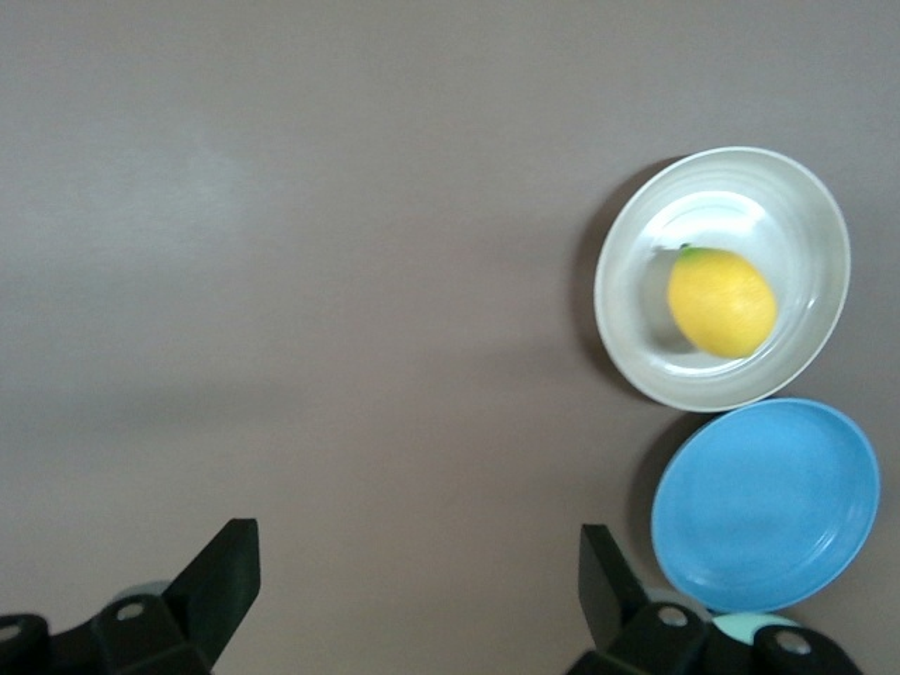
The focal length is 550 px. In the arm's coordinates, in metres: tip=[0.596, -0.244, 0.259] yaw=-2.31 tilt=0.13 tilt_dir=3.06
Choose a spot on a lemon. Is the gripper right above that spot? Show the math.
Lemon: pixel (723, 305)
Going straight down, the gripper lands at: (413, 359)
Offset right in the image ≈ 0.210 m
Offset up in the image ≈ 0.044 m
Image right, in the arm's axes = (cos(yaw), sin(yaw)) = (cos(-2.31), sin(-2.31)) = (-0.674, -0.739)
Image up, in the arm's axes = (-sin(yaw), cos(yaw)) = (0.739, -0.674)
Move = offset right × image right + offset up × image up = 0.210 × (-0.674, -0.739) + 0.044 × (0.739, -0.674) = (-0.109, -0.185) m
Goal = tip + move = (0.596, -0.244) + (-0.109, -0.185) = (0.487, -0.429) m
Length of the move = √((-0.109)² + (-0.185)²) = 0.215 m
Lined up (within 0.02 m)? 0.215 ≥ 0.02, so no
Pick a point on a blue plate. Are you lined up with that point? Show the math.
Blue plate: pixel (767, 499)
Going straight down, the gripper lands at: (413, 359)
Offset right in the image ≈ 0.302 m
Offset up in the image ≈ -0.135 m
Image right, in the arm's axes = (cos(yaw), sin(yaw)) = (cos(-2.31), sin(-2.31)) = (-0.674, -0.739)
Image up, in the arm's axes = (-sin(yaw), cos(yaw)) = (0.739, -0.674)
Move = offset right × image right + offset up × image up = 0.302 × (-0.674, -0.739) + (-0.135) × (0.739, -0.674) = (-0.303, -0.132) m
Goal = tip + move = (0.596, -0.244) + (-0.303, -0.132) = (0.293, -0.376) m
Length of the move = √((-0.303)² + (-0.132)²) = 0.331 m
Lined up (within 0.02 m)? 0.331 ≥ 0.02, so no
